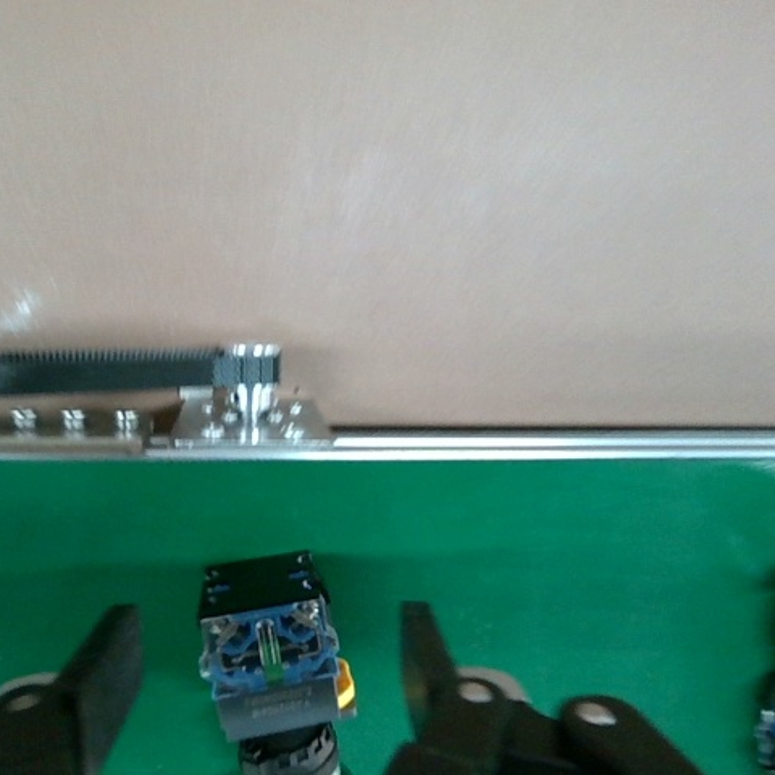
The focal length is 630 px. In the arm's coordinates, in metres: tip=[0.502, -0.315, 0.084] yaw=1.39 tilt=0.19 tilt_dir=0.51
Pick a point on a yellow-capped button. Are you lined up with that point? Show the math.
Yellow-capped button: pixel (272, 662)
Going straight down, the gripper lands at: (270, 623)
Error right in the picture: about 0.000 m
Error up in the picture: about -0.008 m
Picture right, in the arm's axes = (cos(yaw), sin(yaw)) = (cos(1.39), sin(1.39)) = (0.180, 0.984)
Picture up, in the arm's axes = (-sin(yaw), cos(yaw)) = (-0.984, 0.180)
Move = error right * picture right + error up * picture up = 0.000 * (0.180, 0.984) + (-0.008) * (-0.984, 0.180) = (0.008, -0.001) m
Target = tip + move = (0.502, -0.315) + (0.008, -0.001) = (0.510, -0.316) m
Length of the move = sqrt(0.008^2 + (-0.001)^2) = 0.008 m
Lined up (within 0.02 m)? 0.008 < 0.02, so yes
